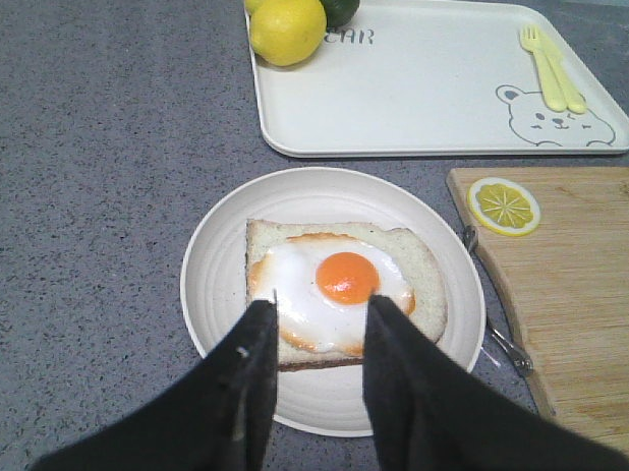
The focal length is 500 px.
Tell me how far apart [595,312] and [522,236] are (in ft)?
0.239

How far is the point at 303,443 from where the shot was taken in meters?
0.293

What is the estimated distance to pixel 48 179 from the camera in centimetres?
37.7

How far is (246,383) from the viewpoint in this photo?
0.271ft

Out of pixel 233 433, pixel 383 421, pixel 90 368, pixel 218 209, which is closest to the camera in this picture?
pixel 233 433

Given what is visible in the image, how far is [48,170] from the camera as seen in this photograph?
0.381 m

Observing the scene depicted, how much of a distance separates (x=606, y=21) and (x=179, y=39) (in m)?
0.562

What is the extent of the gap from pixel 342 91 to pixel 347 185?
0.143 m

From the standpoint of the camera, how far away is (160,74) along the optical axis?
1.536 feet

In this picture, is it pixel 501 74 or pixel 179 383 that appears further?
pixel 501 74

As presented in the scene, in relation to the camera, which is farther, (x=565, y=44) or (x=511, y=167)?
(x=565, y=44)

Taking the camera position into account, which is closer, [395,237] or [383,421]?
[383,421]

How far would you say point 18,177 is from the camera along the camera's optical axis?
1.226ft

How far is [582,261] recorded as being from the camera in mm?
381

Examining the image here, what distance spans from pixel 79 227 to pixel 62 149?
0.082 m

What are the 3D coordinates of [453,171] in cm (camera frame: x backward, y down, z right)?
(-42.4, -5.5, 11.9)

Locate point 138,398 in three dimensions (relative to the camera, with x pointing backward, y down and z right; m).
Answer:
(-0.293, 0.093, -0.100)

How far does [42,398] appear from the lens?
286mm

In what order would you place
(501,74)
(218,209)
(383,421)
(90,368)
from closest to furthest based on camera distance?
(383,421) < (90,368) < (218,209) < (501,74)

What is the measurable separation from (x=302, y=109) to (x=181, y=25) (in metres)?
0.174

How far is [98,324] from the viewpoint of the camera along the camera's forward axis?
31.5cm

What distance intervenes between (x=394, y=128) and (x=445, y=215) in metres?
0.105

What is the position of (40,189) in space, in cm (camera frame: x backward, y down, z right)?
(-37.0, -3.4, -20.1)
